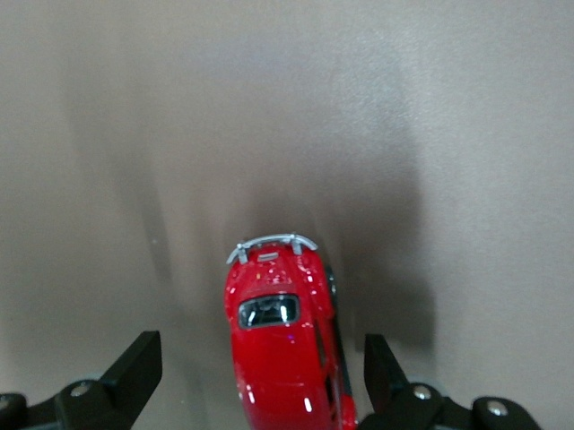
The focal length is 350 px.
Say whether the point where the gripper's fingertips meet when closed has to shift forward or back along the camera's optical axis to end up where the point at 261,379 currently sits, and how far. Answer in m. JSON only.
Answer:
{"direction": "back", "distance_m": 0.038}

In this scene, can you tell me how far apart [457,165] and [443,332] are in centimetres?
7.3

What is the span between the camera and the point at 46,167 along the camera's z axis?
16.8 cm

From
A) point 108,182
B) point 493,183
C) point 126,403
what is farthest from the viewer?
point 108,182

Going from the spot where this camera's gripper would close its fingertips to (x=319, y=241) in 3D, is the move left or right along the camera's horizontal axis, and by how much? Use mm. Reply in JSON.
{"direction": "right", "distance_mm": 24}

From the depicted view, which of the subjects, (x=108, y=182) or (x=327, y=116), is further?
(x=108, y=182)

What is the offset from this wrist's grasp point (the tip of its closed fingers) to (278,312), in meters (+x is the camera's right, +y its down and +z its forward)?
(0.007, -0.025, -0.038)

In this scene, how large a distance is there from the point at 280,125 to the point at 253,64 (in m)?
0.028

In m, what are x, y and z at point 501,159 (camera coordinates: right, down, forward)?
(0.084, -0.023, 0.136)

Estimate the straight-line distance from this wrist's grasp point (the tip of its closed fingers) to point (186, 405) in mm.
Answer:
58

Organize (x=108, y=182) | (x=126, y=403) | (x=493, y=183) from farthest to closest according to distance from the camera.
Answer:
(x=108, y=182)
(x=493, y=183)
(x=126, y=403)

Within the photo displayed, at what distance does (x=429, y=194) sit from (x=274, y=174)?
0.065m

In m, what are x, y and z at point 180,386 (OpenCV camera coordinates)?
(-0.056, 0.087, 0.177)

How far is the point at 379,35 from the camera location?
136 millimetres

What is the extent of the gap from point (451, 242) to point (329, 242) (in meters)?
0.051

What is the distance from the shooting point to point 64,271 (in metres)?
0.176

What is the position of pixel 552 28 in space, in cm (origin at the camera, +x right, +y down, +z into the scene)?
(9.7, -6.9, 12.7)

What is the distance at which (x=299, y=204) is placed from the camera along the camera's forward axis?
0.152m

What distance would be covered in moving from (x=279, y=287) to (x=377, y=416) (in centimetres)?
5.4

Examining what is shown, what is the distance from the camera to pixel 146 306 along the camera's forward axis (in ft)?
0.565

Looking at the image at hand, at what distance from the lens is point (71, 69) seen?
158 millimetres

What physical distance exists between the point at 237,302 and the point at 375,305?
63 millimetres

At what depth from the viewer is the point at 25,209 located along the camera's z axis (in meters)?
0.174

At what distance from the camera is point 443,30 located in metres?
0.132

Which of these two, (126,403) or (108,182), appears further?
(108,182)

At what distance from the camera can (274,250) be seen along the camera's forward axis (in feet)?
0.463
